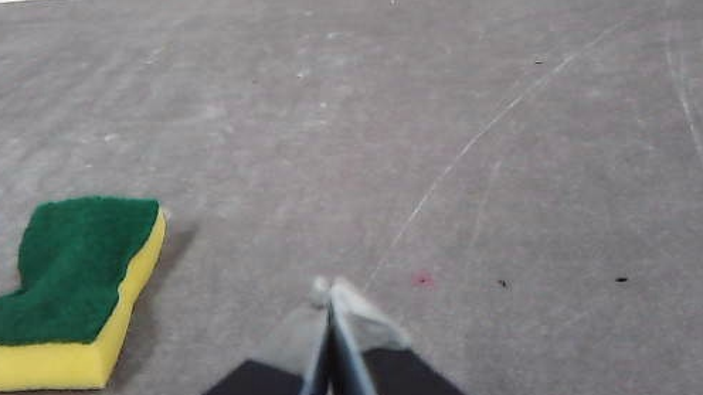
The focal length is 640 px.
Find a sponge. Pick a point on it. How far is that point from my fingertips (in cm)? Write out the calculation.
Where the fingertips would meet: pixel (331, 299), depth ≈ 13.4 cm
Sponge: pixel (51, 334), depth ≈ 25.7 cm
Forward = object depth − fingertip depth = 25.7 − 13.4 = 12.3 cm
Right of the fingertips ≈ -11.2 cm
Down from the fingertips ≈ 3.8 cm
Distance = √(forward² + right² + down²) = √(12.3² + (-11.2)² + 3.8²) = 17.1 cm
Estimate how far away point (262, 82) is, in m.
0.52
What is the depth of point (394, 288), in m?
0.31
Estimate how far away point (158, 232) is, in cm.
33.6
